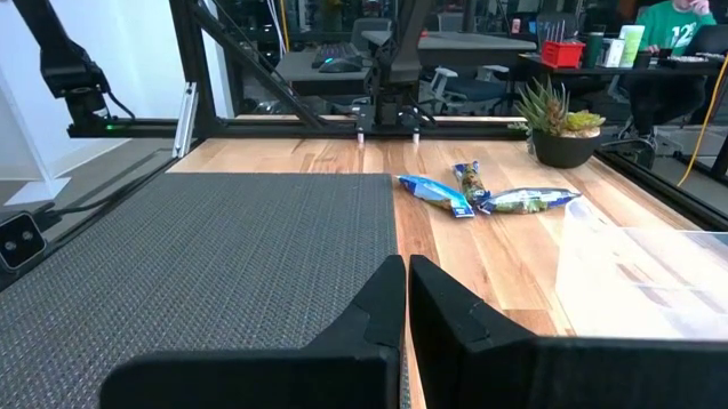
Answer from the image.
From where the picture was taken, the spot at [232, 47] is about 66.0 cm away.
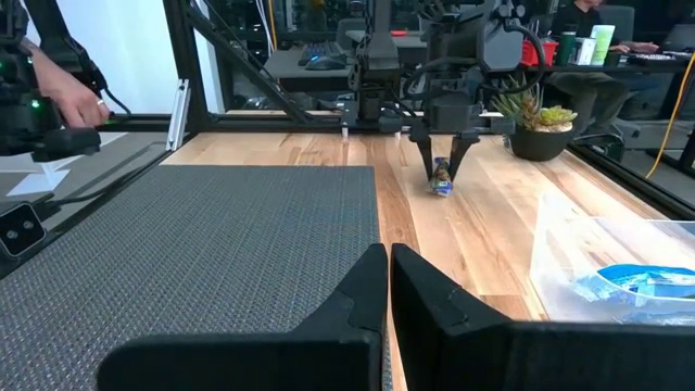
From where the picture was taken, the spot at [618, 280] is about 29.5 cm away.
